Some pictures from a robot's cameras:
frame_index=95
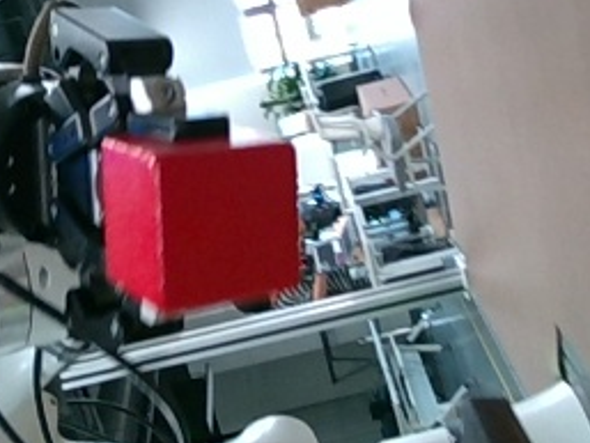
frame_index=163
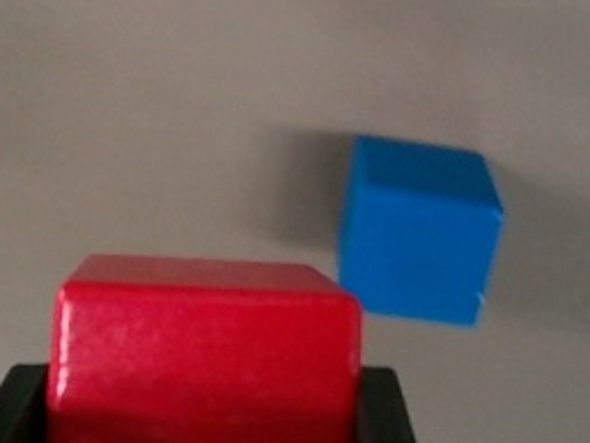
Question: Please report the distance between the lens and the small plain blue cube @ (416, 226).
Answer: 30.5cm.

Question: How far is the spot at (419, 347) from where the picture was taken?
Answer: Depth: 38.3cm.

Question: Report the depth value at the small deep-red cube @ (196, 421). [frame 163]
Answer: Close to 15.3cm.

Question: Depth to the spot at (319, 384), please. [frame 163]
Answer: The spot at (319, 384) sits about 15.3cm away.

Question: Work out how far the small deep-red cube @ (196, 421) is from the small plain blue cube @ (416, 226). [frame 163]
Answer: Estimated: 16.6cm.

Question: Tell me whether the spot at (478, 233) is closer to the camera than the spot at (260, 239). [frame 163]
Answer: Yep

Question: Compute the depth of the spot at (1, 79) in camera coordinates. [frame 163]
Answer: The camera is 33.8cm from the spot at (1, 79).

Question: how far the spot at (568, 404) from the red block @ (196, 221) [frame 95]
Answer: roughly 83.2cm

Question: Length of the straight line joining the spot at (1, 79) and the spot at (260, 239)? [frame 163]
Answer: Roughly 12.0cm.

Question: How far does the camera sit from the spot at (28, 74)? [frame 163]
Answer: About 33.6cm from the camera.

